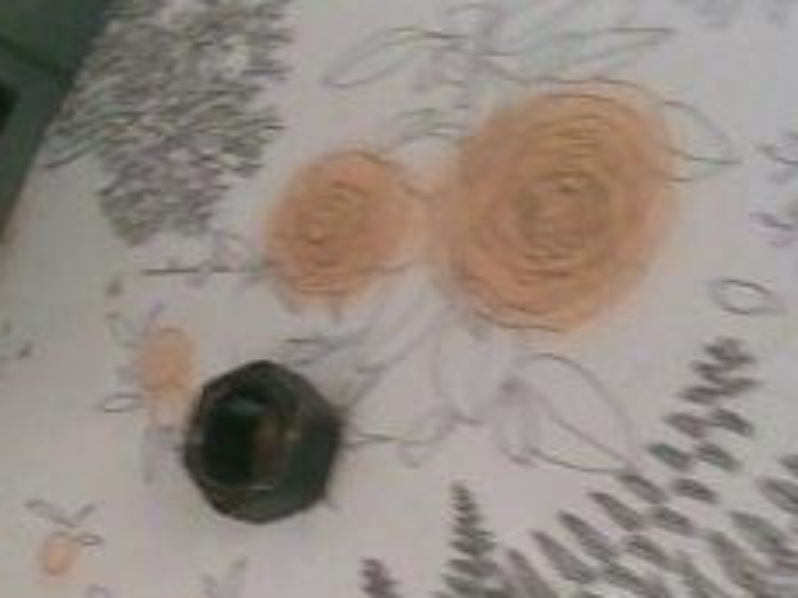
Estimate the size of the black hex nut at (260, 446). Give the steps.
Physical size ≈ 2.6 cm
Edges: (236, 519), (286, 370)
Size in pixels = √((286 - 236)² + (519 - 370)²) = 157 px
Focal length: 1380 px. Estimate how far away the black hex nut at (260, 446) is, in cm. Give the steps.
Distance from the camera = focal length × physical size / size in pixels = 1380 × 2.6 / 157 = 22.9 cm
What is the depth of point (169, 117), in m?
0.271
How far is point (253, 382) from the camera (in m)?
0.225
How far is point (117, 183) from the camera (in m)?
0.277
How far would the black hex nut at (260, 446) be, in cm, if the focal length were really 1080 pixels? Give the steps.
Distance from the camera = focal length × physical size / size in pixels = 1080 × 2.6 / 157 = 17.9 cm
